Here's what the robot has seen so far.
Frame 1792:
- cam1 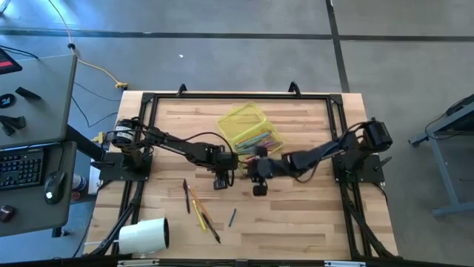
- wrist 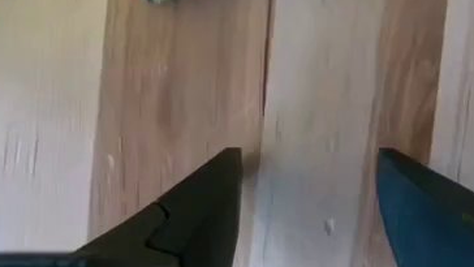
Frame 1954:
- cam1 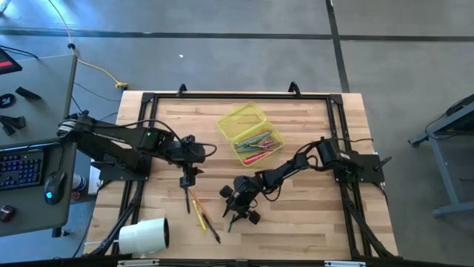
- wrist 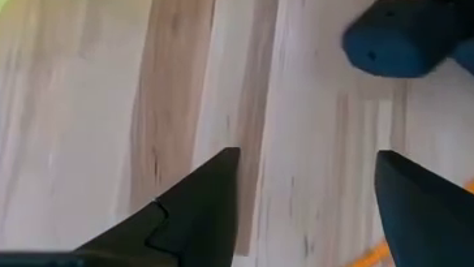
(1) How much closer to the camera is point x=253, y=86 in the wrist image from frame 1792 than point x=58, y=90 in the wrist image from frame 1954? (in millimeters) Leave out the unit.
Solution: 182
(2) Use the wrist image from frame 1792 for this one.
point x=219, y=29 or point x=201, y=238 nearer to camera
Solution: point x=201, y=238
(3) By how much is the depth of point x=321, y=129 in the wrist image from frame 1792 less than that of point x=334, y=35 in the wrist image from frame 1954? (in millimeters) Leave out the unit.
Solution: 184
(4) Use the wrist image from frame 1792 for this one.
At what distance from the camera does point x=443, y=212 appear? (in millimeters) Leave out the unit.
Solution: 71
